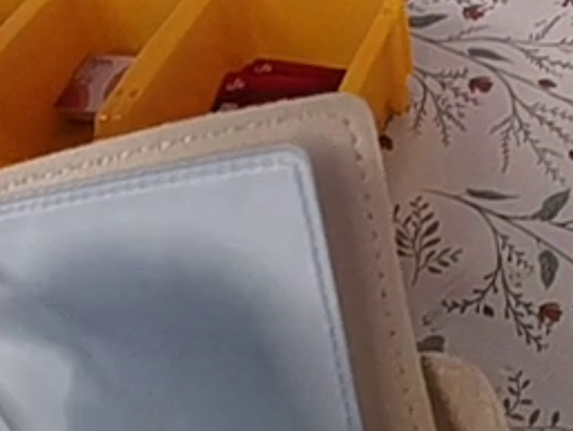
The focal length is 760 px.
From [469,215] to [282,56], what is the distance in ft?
0.532

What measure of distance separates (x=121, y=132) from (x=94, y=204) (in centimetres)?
28.9

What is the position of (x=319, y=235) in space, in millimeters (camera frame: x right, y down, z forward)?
(4, 3, 97)

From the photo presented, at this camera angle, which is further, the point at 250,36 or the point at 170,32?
the point at 250,36

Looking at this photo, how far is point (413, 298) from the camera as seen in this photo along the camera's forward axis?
0.371m

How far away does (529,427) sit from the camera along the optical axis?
0.318m

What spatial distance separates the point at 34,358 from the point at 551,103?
0.395 metres

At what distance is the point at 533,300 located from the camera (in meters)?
0.357

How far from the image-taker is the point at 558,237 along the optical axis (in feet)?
1.235

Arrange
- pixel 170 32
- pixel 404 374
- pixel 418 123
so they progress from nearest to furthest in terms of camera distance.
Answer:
pixel 404 374
pixel 170 32
pixel 418 123

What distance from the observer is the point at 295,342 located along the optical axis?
3.83 inches

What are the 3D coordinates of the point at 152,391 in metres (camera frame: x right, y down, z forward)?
(-0.018, 0.024, 0.101)

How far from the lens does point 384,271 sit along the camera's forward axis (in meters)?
0.099

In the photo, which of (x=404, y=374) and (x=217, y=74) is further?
(x=217, y=74)

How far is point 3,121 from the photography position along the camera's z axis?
0.454 metres

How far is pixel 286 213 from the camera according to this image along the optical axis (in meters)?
0.097

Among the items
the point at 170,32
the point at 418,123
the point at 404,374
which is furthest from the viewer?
the point at 418,123

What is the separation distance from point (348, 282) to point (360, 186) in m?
0.013

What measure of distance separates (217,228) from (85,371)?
0.028m

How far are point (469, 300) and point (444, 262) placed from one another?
2.6 cm

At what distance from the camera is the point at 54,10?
476 millimetres

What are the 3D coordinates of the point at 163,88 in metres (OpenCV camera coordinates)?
(-0.066, -0.068, 0.403)

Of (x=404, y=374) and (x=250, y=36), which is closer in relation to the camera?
(x=404, y=374)
